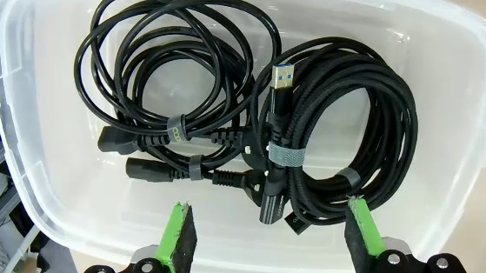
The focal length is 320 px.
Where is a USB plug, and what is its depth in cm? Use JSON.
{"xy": [283, 82], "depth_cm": 18.6}
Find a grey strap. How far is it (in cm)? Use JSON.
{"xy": [285, 155], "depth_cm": 19.0}
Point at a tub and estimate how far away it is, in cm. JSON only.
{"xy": [445, 73], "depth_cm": 19.3}
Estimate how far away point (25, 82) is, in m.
0.183
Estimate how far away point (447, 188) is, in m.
0.192
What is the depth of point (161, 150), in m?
0.264
